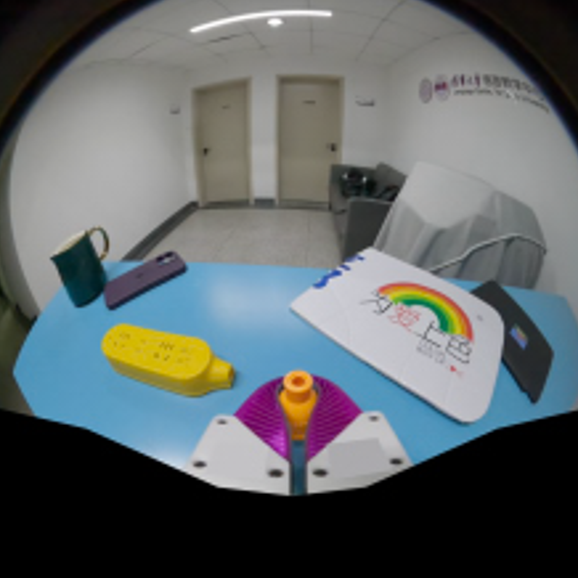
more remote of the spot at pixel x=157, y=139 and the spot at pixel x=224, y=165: The spot at pixel x=224, y=165.
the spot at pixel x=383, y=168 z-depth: 2.45 m.
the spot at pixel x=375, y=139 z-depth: 2.57 m.
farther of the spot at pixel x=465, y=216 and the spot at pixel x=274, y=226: The spot at pixel x=274, y=226.
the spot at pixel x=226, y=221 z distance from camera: 2.89 m.
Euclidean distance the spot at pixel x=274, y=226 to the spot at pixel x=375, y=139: 1.92 m.
